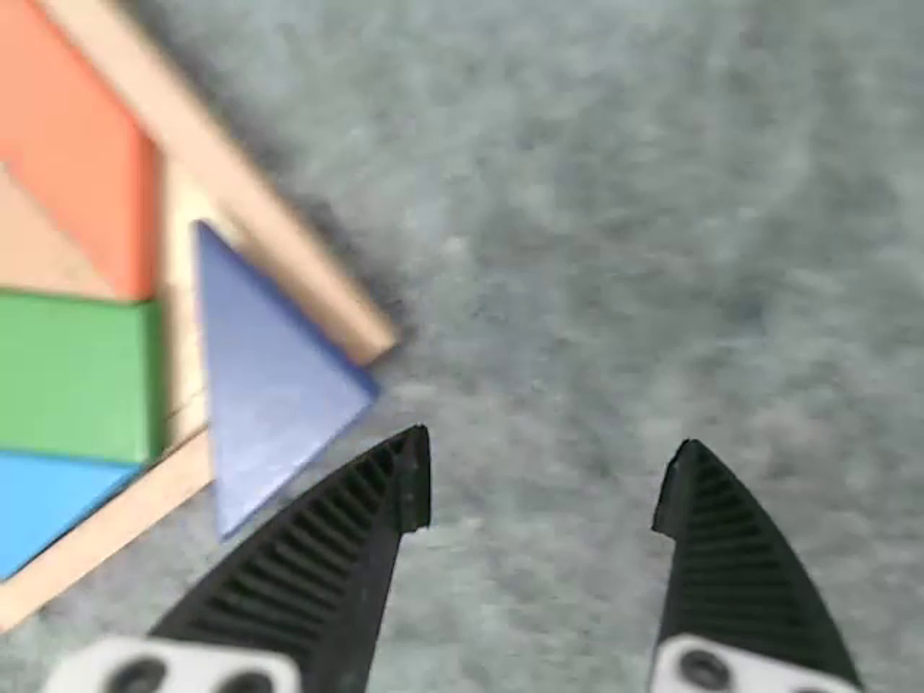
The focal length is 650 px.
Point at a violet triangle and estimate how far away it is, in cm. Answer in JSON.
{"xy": [267, 381], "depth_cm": 13.2}
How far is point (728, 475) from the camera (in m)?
0.110
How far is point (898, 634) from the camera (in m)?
0.155
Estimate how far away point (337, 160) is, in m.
0.136
